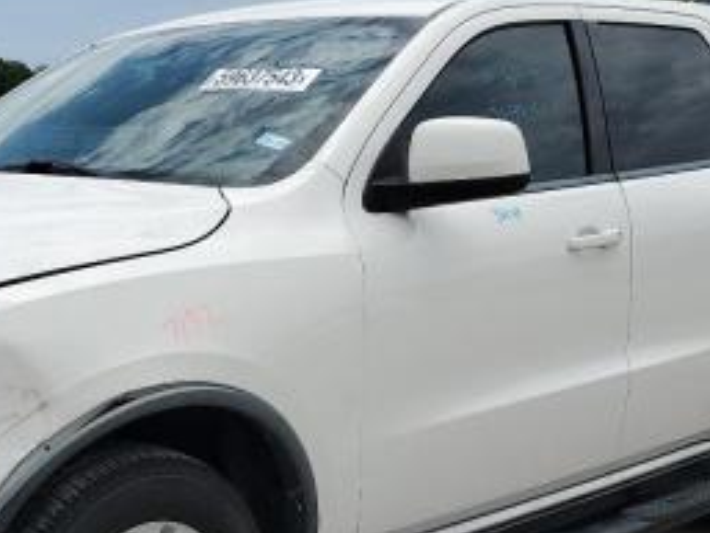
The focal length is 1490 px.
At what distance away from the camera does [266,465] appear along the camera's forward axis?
3.39 metres

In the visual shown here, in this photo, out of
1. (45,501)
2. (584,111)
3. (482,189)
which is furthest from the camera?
(584,111)

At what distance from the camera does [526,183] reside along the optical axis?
397cm

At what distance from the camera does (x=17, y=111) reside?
4523 millimetres

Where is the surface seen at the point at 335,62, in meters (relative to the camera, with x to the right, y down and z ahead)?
(-0.05, -0.52, 3.92)

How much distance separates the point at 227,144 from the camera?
3.71 m

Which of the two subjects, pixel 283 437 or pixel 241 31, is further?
pixel 241 31

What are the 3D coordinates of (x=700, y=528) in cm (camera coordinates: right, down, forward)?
(128, 98, 567)

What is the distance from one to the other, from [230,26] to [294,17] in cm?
21

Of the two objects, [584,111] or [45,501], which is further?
[584,111]

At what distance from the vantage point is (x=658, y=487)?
187 inches

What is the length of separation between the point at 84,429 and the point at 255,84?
1366mm

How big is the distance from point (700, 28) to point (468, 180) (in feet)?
6.14

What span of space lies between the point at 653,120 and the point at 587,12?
394mm

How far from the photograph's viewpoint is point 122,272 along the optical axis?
2984 mm

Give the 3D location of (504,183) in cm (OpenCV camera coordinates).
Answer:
(36, -20, 377)

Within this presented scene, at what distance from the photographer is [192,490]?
10.0 ft

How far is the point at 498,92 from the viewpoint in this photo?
13.6ft

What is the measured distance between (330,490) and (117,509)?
0.67 meters

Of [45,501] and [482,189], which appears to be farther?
[482,189]

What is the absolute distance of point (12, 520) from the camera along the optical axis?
8.93ft

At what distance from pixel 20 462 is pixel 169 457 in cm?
40

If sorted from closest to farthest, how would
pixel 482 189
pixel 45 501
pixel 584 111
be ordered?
pixel 45 501
pixel 482 189
pixel 584 111
